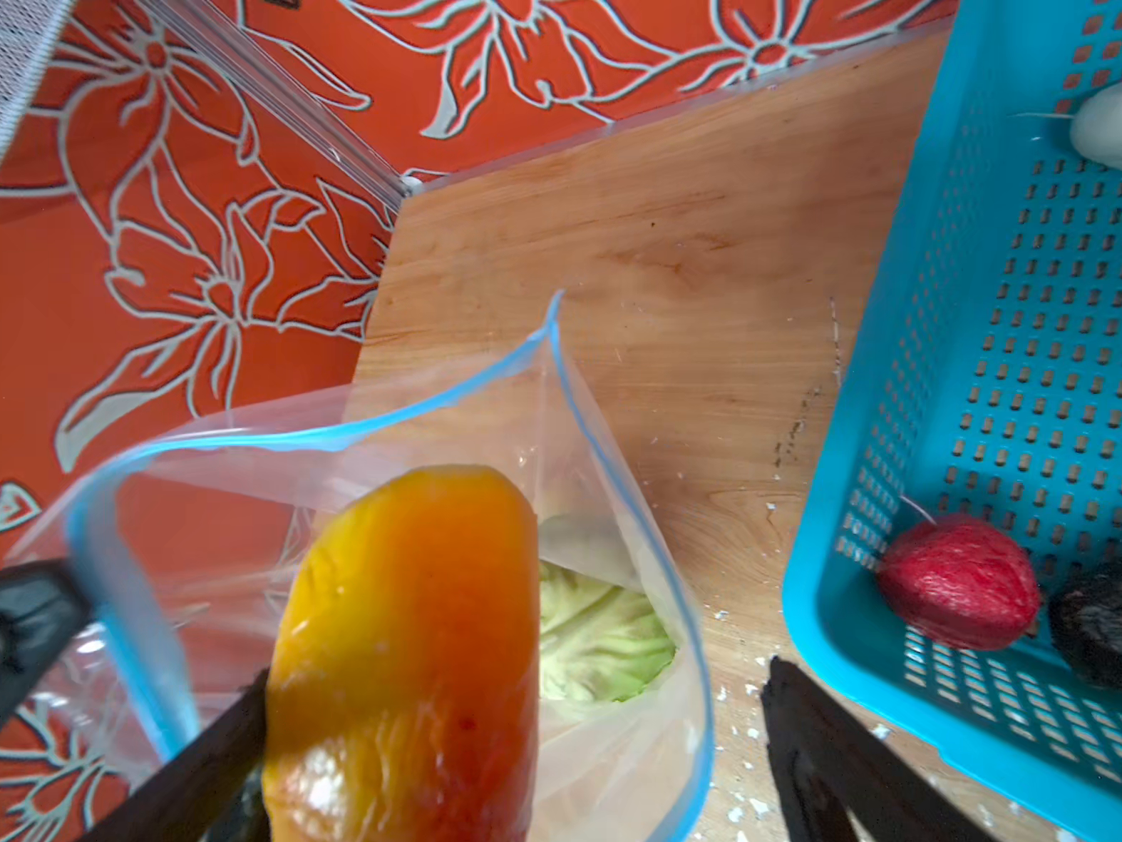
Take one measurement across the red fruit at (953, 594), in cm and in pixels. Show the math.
True size ≈ 5.6 cm
Edges: (927, 635), (996, 529)
Size in the image = √((996 − 927)² + (635 − 529)²) = 126 px
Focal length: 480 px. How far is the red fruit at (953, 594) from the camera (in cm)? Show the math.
Distance from the camera = focal length × true size ÷ size in the image = 480 × 5.6 ÷ 126 = 21.3 cm
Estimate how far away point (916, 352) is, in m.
0.25
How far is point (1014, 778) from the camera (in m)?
0.16
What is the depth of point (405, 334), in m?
0.60
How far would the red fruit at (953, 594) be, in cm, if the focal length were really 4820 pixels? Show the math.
Distance from the camera = focal length × true size ÷ size in the image = 4820 × 5.6 ÷ 126 = 214.2 cm
